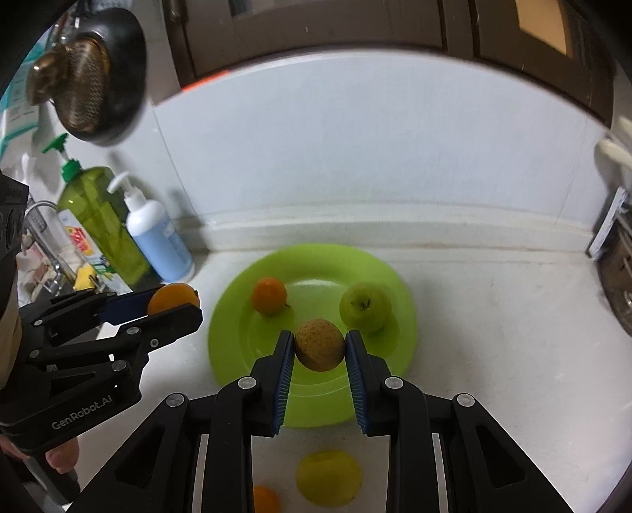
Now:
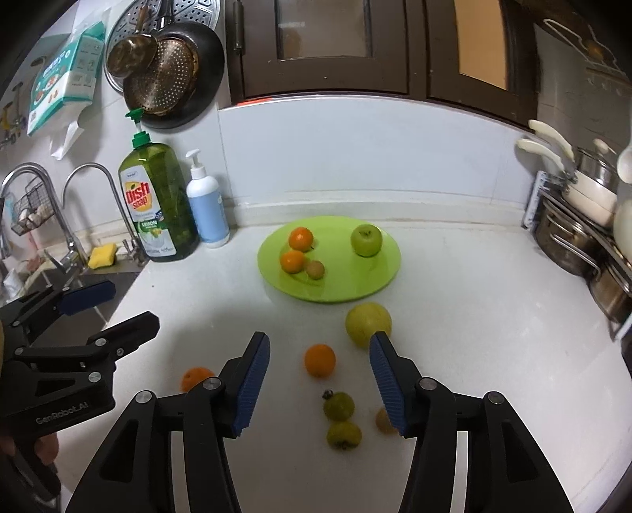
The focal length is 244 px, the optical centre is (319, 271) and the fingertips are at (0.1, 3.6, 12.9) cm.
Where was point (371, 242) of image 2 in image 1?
[371, 315]
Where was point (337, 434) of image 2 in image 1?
out of view
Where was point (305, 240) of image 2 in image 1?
[271, 301]
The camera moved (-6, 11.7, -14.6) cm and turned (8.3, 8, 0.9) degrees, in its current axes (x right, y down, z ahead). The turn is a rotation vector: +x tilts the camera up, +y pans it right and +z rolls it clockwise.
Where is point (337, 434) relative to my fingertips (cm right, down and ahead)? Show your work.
Same point in image 1: out of view, so can't triangulate
Depth: about 16.6 cm
Right of the camera: about 1.5 cm
Down from the camera: about 13.3 cm
Offset = (right, down, depth) - fingertips = (1.5, 13.3, 16.6) - (0.1, 3.6, 12.9) = (1.4, 9.7, 3.7) cm
Would closing now pinch that exact spot? no
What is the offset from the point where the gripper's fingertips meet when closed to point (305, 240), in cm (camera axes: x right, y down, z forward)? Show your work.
Same point in image 1: (271, 301)
Lens distortion: small
With the camera's turn undone = (271, 301) rotated by (-8.3, -8, -0.9) degrees = (233, 341)
Disparity in y = 341 - 240 = 101 px
Pixels from centre = 341 - 271 = 70 px
Depth = (focal length * move down - pixels from centre * move ahead) / disparity = (244 * 11.7 - 70 * (-14.6)) / 101 = (2854.8 - (-1022)) / 101 = 3876.8 / 101 = 38.4 cm
Right of the camera = (x - centre x) * depth / focal length = (305 - 319) * 38.4 / 244 = -2.2 cm
Down from the camera = (y - centre y) * depth / focal length = (240 - 271) * 38.4 / 244 = -4.9 cm
Offset = (right, down, depth) - fingertips = (-2.2, -4.9, 38.4) - (0.1, 3.6, 12.9) = (-2.3, -8.5, 25.5) cm
Would closing now pinch that exact spot? no
